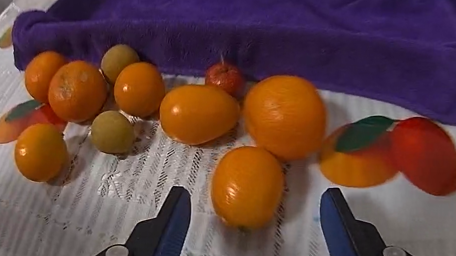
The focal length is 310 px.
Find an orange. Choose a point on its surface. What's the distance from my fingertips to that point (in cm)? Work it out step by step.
Where the fingertips would meet: pixel (258, 200), depth ≈ 12.9 cm
Orange: pixel (284, 108), depth ≈ 13.5 cm
Ahead = object depth - fingertip depth = 13.5 - 12.9 = 0.6 cm
Right of the fingertips ≈ 1.1 cm
Down from the fingertips ≈ -4.0 cm
Total distance = sqrt(ahead^2 + right^2 + down^2) = sqrt(0.6^2 + 1.1^2 + (-4.0)^2) = 4.2 cm
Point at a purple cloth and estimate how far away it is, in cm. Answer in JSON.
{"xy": [356, 15], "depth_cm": 23.0}
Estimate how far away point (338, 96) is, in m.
0.183
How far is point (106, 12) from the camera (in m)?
0.262
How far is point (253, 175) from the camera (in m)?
0.124
